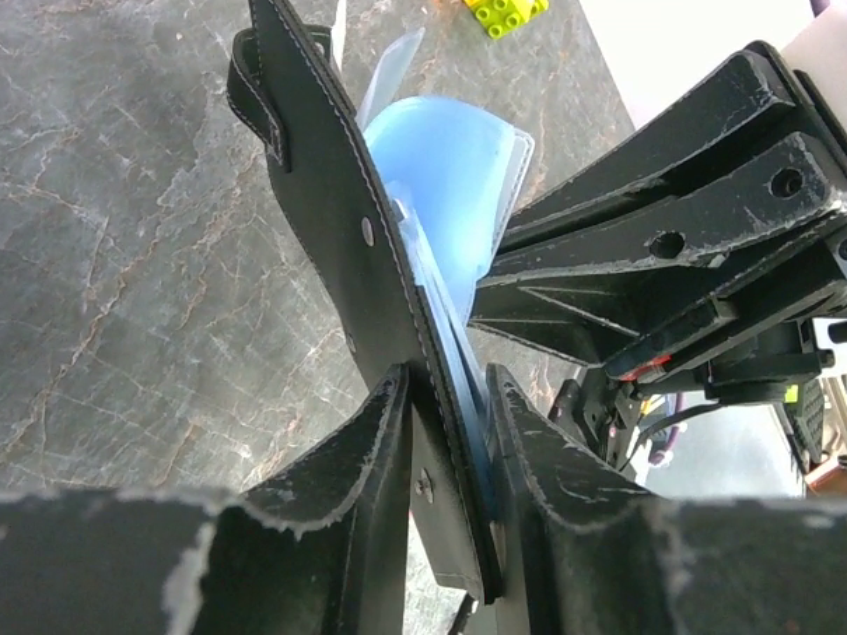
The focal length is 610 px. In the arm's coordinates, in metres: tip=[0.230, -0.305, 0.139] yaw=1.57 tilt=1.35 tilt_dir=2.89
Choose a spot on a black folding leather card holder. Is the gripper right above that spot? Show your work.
Black folding leather card holder: at (289, 102)
Going straight down, the gripper lands at: (202, 429)
Gap right in the image ≈ -0.049 m, ignoring height (the point only appears right of the landing spot because of the viewpoint)
Gap up in the image ≈ 0.056 m
Image right, in the arm's axes = (cos(yaw), sin(yaw)) = (cos(1.57), sin(1.57)) = (0.001, 1.000)
Image up, in the arm's axes = (-sin(yaw), cos(yaw)) = (-1.000, 0.001)
Move = gap right · image right + gap up · image up = -0.049 · (0.001, 1.000) + 0.056 · (-1.000, 0.001) = (-0.056, -0.049) m
Goal = tip + move = (0.230, -0.305) + (-0.056, -0.049) = (0.174, -0.354) m
Distance to move = √((-0.056)² + (-0.049)²) = 0.074 m
Lined up (within 0.02 m)? 0.074 ≥ 0.02, so no
